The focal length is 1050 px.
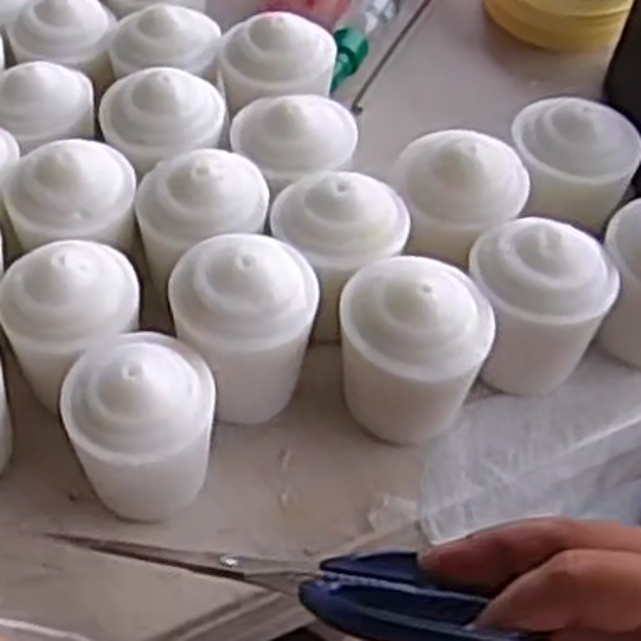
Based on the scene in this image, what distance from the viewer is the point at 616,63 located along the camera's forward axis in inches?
22.86

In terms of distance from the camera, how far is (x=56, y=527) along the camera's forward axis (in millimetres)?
415

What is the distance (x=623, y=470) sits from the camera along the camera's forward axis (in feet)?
1.59

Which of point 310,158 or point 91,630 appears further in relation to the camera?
point 310,158

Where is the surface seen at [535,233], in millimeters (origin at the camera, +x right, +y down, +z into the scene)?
(84, -35, 428)

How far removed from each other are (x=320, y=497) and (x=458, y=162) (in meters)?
0.15

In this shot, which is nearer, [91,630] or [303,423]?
[91,630]

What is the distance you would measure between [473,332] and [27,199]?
7.67 inches

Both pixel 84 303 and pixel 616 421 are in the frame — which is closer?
pixel 84 303

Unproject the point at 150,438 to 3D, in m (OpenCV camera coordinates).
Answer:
(-0.061, 0.042, 0.375)

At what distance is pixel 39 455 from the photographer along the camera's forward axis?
43.3 centimetres

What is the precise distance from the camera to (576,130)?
18.87 inches

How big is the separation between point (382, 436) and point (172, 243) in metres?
0.12

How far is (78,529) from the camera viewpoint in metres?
0.41

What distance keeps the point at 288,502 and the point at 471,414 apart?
0.289ft

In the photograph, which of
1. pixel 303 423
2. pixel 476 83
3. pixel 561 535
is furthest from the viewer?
pixel 476 83

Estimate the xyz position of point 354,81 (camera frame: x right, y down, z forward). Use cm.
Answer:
(1.9, -13.5, 59.3)

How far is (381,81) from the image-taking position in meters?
0.60

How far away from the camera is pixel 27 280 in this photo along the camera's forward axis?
406mm

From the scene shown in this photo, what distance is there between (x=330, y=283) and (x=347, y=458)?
0.241ft

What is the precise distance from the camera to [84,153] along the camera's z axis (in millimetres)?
448

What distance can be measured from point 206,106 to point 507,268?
16.2 centimetres

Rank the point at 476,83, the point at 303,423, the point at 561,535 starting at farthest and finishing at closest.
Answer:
the point at 476,83 → the point at 303,423 → the point at 561,535
